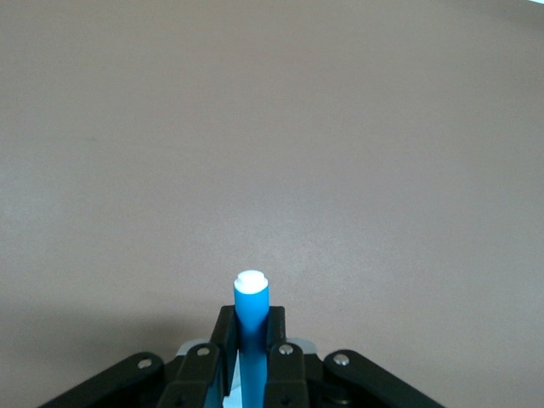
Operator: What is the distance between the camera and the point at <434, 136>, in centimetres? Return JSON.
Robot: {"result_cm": 35.4}
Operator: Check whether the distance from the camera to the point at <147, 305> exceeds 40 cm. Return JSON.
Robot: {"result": false}
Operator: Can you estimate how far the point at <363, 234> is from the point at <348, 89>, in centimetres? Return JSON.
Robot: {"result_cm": 15.8}
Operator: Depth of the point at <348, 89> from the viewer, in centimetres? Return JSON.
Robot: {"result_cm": 35.6}
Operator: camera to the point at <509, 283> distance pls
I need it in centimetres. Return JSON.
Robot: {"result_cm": 32.2}
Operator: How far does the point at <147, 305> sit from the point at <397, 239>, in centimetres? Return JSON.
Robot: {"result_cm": 23.7}
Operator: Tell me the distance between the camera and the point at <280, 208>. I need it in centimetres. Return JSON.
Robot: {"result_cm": 31.4}
